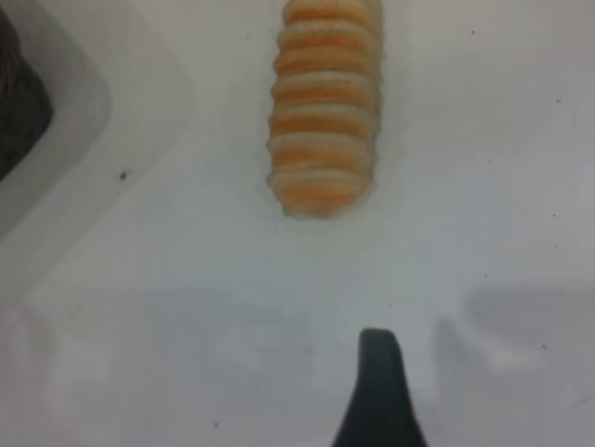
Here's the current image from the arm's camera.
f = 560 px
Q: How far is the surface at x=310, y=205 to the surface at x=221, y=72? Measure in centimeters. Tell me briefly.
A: distance from the surface at x=310, y=205 to the surface at x=221, y=72 is roughly 12.4 cm
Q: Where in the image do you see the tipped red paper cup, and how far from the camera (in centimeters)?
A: This image doesn't seem to have a tipped red paper cup in it.
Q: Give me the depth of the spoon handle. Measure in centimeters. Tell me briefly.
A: I don't see a spoon handle.
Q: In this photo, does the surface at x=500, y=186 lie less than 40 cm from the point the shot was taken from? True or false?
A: true
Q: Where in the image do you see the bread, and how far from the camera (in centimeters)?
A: x=323, y=107, 31.1 cm
